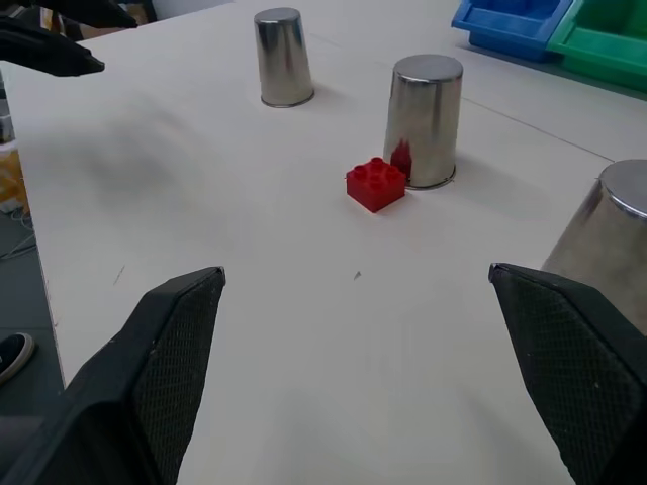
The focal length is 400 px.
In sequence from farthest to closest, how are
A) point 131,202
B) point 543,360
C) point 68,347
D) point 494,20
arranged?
1. point 494,20
2. point 131,202
3. point 68,347
4. point 543,360

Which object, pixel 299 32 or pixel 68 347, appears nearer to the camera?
pixel 68 347

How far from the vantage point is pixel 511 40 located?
1.419 ft

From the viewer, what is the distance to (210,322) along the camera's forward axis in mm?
92

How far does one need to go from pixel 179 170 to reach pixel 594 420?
0.339 metres

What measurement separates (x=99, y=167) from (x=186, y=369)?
0.350m

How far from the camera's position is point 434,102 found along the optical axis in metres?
0.257

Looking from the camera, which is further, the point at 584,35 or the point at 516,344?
the point at 584,35

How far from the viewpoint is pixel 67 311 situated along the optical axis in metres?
0.244

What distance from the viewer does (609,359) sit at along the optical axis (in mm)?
62

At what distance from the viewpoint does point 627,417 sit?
0.193ft

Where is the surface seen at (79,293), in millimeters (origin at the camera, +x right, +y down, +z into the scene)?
(-154, 34, 254)

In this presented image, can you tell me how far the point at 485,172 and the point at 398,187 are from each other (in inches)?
3.06

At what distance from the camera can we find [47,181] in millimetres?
356

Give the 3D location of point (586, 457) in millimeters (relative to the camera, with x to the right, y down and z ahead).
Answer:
(45, 36, 66)

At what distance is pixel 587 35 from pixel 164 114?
1.422 feet

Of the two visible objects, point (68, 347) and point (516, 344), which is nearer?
point (516, 344)

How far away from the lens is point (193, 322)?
0.263 feet

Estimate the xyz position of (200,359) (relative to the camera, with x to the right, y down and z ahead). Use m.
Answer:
(-0.025, 0.025, 0.083)

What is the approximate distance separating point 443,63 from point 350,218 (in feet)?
0.393

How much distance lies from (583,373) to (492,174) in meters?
0.261

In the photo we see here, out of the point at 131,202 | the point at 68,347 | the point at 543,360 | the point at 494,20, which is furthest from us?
the point at 494,20

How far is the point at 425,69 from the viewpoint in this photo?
0.259 m
